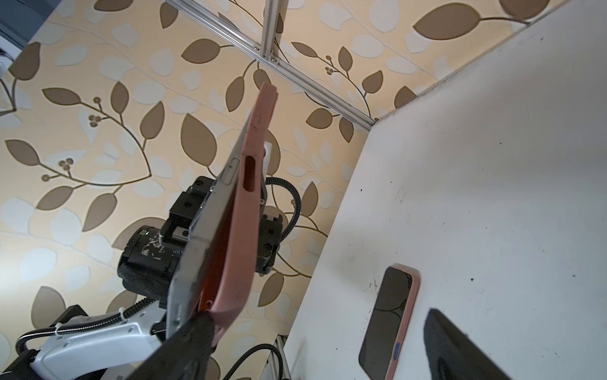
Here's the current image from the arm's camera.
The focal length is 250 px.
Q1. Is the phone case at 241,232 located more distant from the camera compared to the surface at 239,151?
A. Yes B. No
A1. B.

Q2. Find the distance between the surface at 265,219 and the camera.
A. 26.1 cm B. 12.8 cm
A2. A.

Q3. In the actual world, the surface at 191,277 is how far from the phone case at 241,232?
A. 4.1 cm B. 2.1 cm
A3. B.

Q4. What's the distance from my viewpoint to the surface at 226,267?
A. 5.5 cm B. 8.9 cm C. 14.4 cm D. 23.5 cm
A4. B.

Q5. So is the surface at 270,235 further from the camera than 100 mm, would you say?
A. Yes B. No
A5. A.

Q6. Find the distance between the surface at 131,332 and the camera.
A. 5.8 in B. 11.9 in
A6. B.

